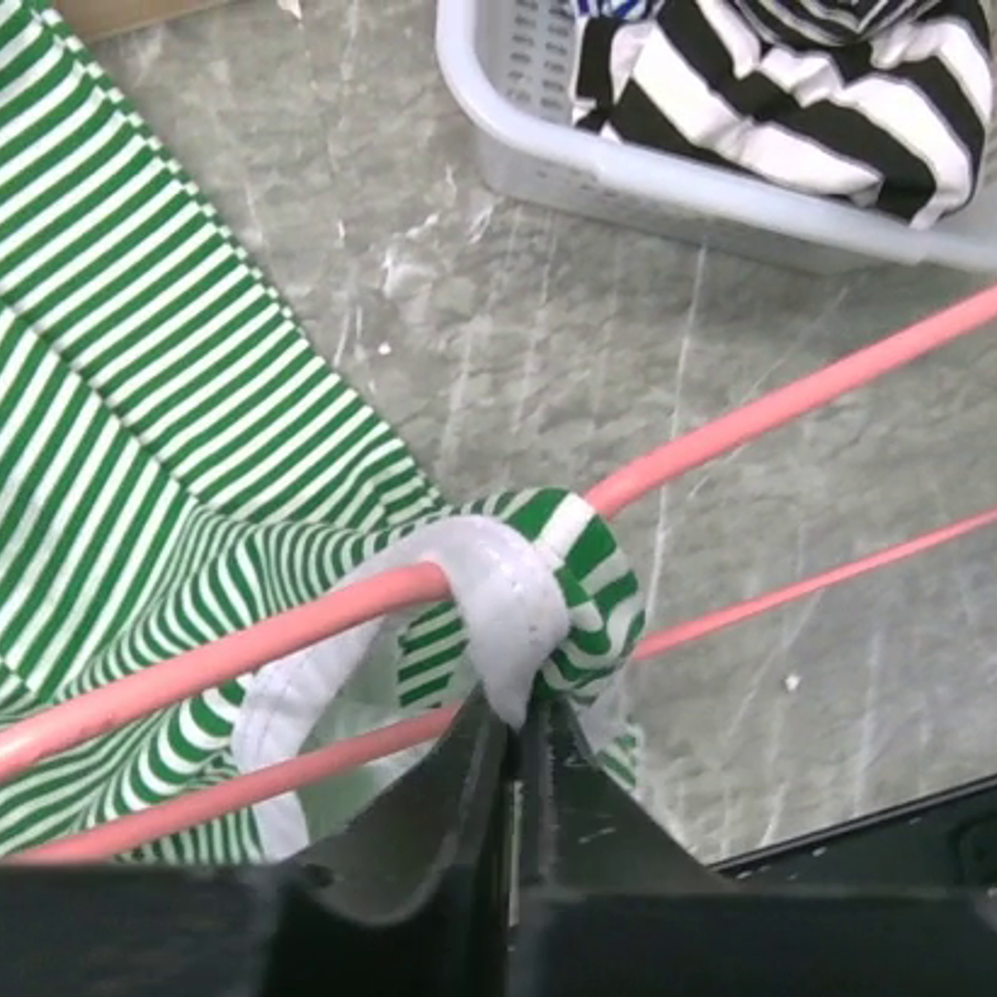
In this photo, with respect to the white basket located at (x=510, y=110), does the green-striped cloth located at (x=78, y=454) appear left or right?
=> Left.
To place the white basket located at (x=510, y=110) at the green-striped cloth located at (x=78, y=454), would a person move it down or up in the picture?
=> Down.
